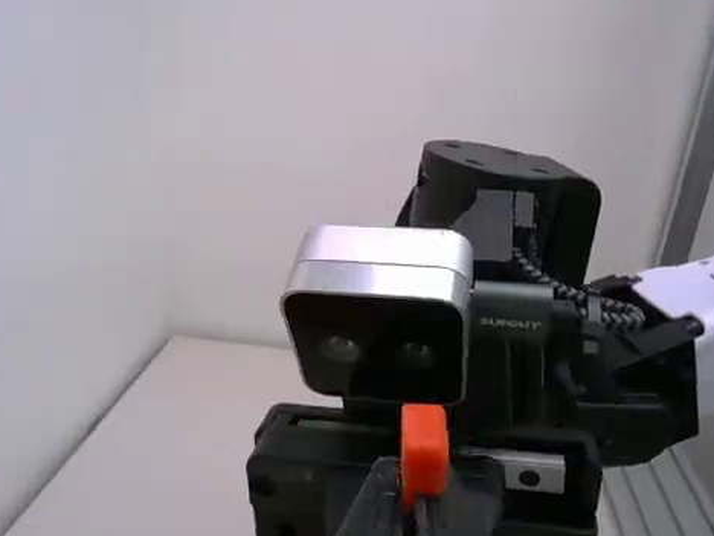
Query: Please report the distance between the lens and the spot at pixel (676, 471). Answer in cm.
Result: 73.7 cm
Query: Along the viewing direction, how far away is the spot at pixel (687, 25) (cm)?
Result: 75.1 cm
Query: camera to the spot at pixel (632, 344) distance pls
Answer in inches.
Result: 9.8 in
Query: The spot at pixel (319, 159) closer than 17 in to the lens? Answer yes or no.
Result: no
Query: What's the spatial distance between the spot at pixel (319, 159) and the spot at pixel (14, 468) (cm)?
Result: 54.3 cm
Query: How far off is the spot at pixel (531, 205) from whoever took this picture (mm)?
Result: 206 mm
